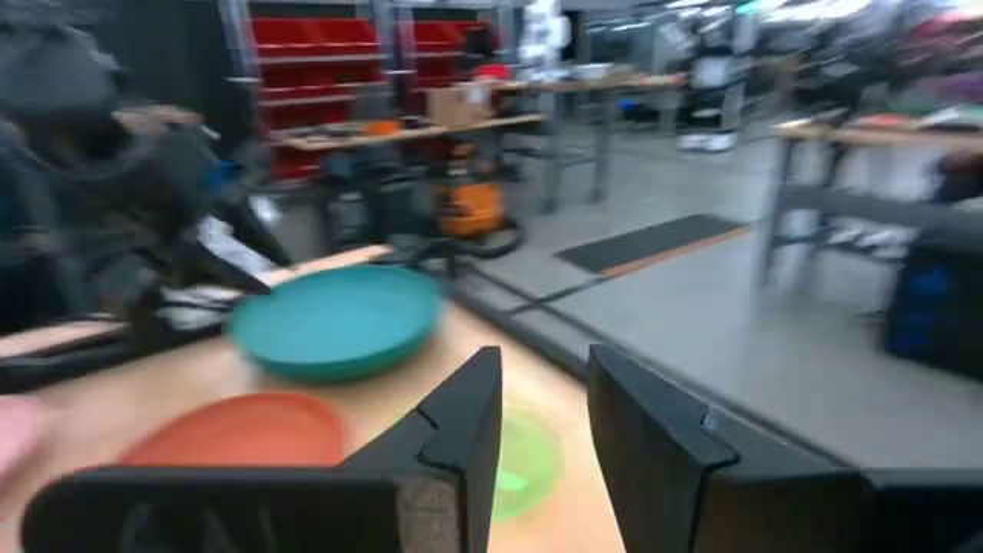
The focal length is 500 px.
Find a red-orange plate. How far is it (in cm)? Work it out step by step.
Location: (271, 429)
Endpoints: (160, 429), (343, 429)
Span in the image = 343 − 160 = 183 px
Real span ≈ 16.8 cm
Distance = focal length × real span ÷ span in the image = 500 × 16.8 ÷ 183 = 45.9 cm
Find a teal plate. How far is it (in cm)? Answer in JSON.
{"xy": [343, 321], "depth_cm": 61.9}
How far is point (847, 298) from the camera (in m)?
2.474
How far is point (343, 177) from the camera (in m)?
3.056
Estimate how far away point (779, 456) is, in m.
0.061
